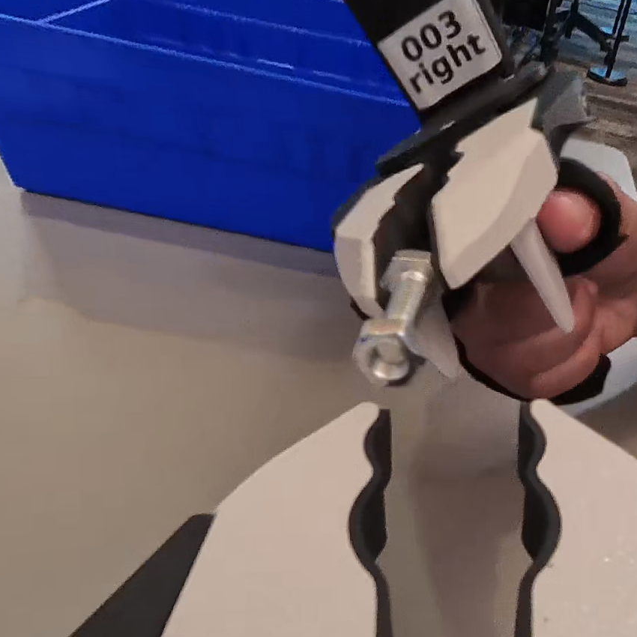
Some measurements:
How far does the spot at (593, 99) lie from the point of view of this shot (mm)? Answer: 3351 mm.
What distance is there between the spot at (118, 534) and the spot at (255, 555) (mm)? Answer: 183 mm.
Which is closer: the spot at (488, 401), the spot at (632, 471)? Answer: The spot at (632, 471).
